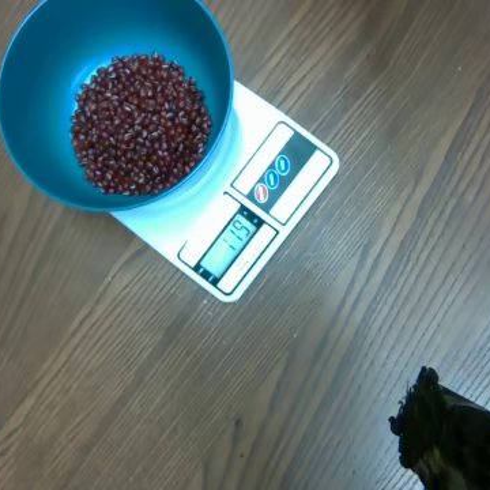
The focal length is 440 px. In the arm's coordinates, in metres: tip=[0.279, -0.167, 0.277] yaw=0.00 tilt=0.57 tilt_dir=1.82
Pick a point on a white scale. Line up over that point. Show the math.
White scale: at (218, 226)
Spot straight below the gripper: (253, 316)
Offset right in the image ≈ -0.028 m
Offset up in the image ≈ 0.074 m
Image right, in the arm's axes = (cos(yaw), sin(yaw)) = (cos(0.00), sin(0.00)) = (1.000, 0.000)
Image up, in the arm's axes = (-sin(yaw), cos(yaw)) = (0.000, 1.000)
Move = offset right × image right + offset up × image up = -0.028 × (1.000, 0.000) + 0.074 × (0.000, 1.000) = (-0.028, 0.074) m
Goal = tip + move = (0.279, -0.167) + (-0.028, 0.074) = (0.251, -0.093) m
Distance to move = √((-0.028)² + 0.074²) = 0.079 m
Lined up before the move (within 0.02 m)? 0.079 ≥ 0.02, so no
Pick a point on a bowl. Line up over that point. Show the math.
Bowl: at (72, 34)
Spot straight below the gripper: (253, 316)
Offset right in the image ≈ -0.134 m
Offset up in the image ≈ 0.216 m
Image right, in the arm's axes = (cos(yaw), sin(yaw)) = (cos(0.00), sin(0.00)) = (1.000, 0.000)
Image up, in the arm's axes = (-sin(yaw), cos(yaw)) = (0.000, 1.000)
Move = offset right × image right + offset up × image up = -0.134 × (1.000, 0.000) + 0.216 × (0.000, 1.000) = (-0.134, 0.216) m
Goal = tip + move = (0.279, -0.167) + (-0.134, 0.216) = (0.145, 0.049) m
Distance to move = √((-0.134)² + 0.216²) = 0.254 m
Lined up before the move (within 0.02 m)? 0.254 ≥ 0.02, so no
